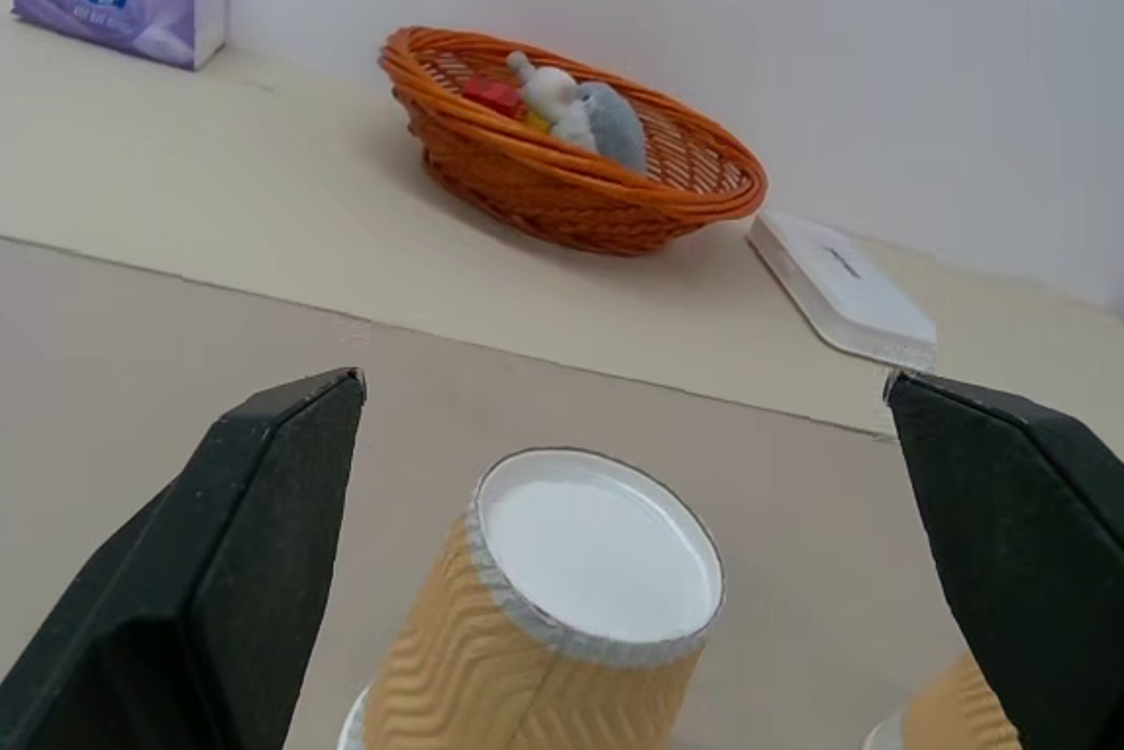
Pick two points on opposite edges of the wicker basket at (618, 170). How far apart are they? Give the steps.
Real size: about 23.8 cm
Edges: (395, 93), (747, 215)
Apparent size = sqrt((747 - 395)^2 + (215 - 93)^2) = 373 px
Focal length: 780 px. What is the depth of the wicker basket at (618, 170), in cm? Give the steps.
Depth = focal length * real size / apparent size = 780 * 23.8 / 373 = 49.8 cm
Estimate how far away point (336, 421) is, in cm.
9.3
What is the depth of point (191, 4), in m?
0.559
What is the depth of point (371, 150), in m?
0.554
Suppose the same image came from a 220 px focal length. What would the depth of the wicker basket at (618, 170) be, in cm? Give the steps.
Depth = focal length * real size / apparent size = 220 * 23.8 / 373 = 14.0 cm
